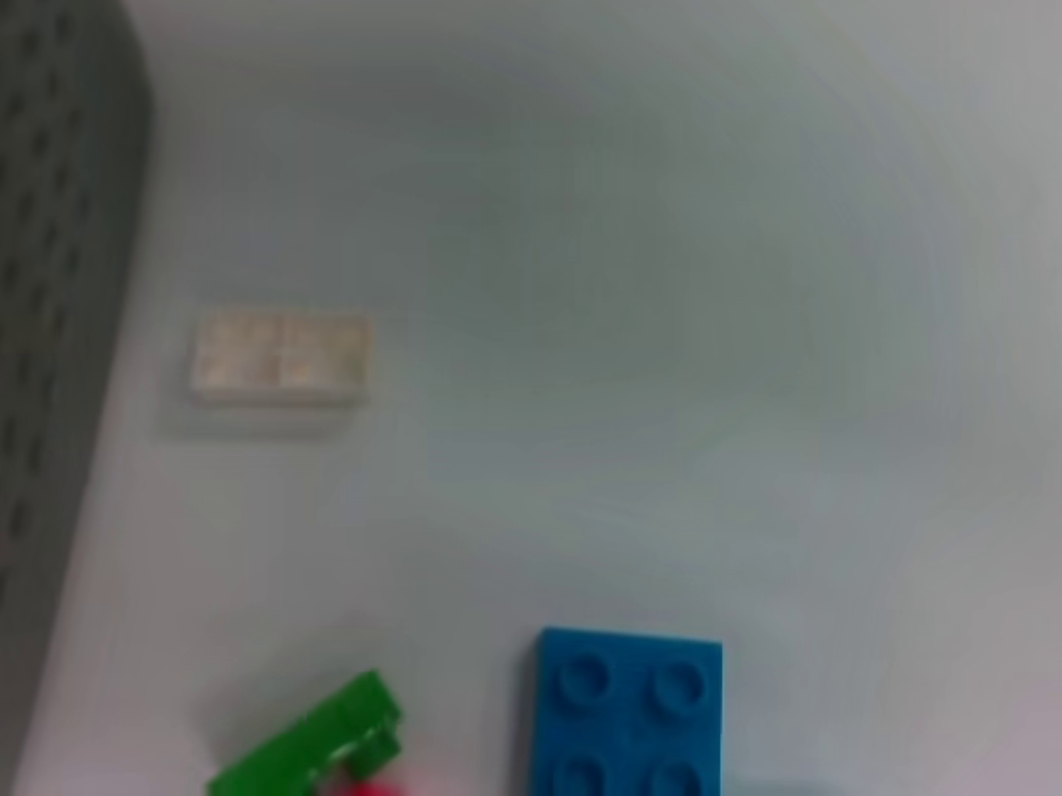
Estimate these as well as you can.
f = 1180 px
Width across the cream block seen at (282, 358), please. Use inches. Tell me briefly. Somewhere near 0.8 inches.
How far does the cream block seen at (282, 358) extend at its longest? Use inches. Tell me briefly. I'd guess 1.3 inches.
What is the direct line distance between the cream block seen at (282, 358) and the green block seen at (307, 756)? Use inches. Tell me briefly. Straight line: 2.7 inches.
